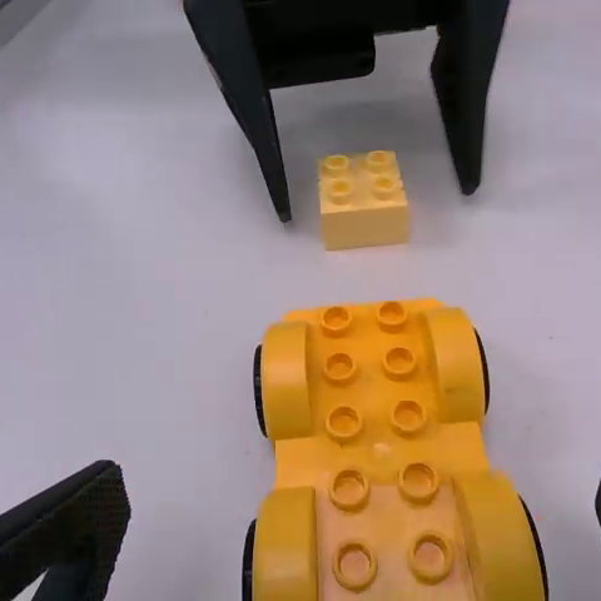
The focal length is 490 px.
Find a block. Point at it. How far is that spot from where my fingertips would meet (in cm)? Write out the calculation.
Where the fingertips would meet: at (360, 486), depth ≈ 9.5 cm
Block: at (367, 226), depth ≈ 18.4 cm
Forward = object depth - fingertip depth = 18.4 - 9.5 = 8.9 cm
Right of the fingertips ≈ 0.3 cm
Down from the fingertips ≈ -6.5 cm
Total distance = √(forward² + right² + down²) = √(8.9² + 0.3² + (-6.5)²) = 11.0 cm
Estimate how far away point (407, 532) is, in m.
0.11
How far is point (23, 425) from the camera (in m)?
0.15
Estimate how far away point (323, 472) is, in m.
0.12
